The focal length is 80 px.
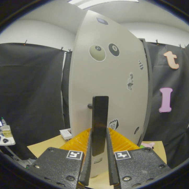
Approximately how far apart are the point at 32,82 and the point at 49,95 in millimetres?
338

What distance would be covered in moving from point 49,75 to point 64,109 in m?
0.65

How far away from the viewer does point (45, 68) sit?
1031 mm

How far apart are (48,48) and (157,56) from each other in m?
1.55

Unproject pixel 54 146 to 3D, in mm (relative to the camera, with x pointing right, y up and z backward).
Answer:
(-397, -583, -599)

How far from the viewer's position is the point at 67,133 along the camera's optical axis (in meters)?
0.74

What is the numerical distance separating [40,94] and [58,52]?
0.83 metres

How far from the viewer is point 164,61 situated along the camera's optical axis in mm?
640

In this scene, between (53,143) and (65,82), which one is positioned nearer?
(53,143)

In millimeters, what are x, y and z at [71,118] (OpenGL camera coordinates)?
(-45, -52, -152)

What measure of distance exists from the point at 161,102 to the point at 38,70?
5.351 feet

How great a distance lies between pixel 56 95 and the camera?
3.891ft

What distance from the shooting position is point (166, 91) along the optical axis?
2.252ft

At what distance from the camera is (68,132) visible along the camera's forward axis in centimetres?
75.3

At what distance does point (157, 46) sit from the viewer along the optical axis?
2.155 ft

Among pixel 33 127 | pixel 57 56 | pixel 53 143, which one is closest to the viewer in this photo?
pixel 53 143

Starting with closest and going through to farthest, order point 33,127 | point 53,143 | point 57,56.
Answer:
point 53,143 < point 33,127 < point 57,56

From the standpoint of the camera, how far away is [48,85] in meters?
1.09

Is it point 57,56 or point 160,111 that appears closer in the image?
point 160,111

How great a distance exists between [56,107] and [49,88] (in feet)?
1.10

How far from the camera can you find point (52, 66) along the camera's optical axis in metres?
1.12

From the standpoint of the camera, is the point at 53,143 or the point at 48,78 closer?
the point at 53,143

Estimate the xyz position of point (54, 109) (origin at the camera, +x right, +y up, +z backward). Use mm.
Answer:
(-597, -261, -1157)
